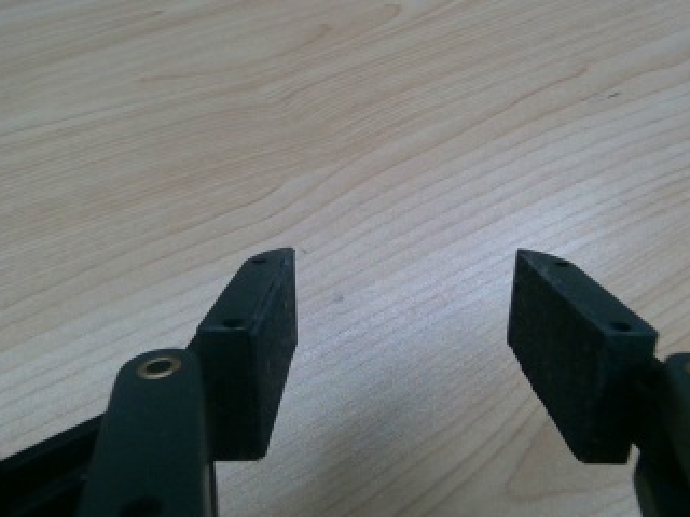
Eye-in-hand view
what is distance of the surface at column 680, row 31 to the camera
About 9 inches.

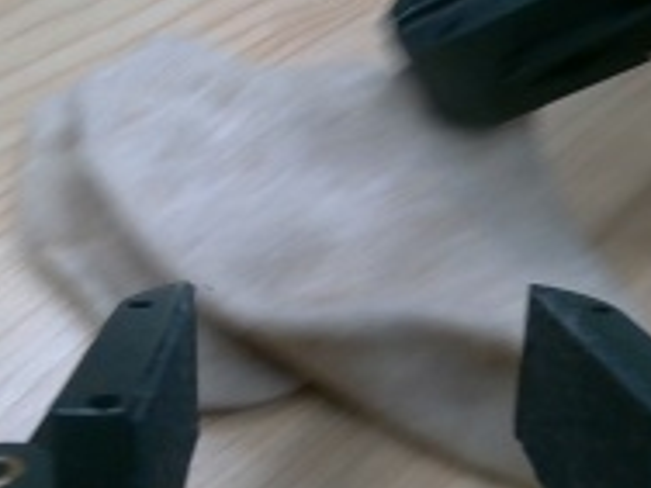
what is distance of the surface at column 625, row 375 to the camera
About 3 inches.

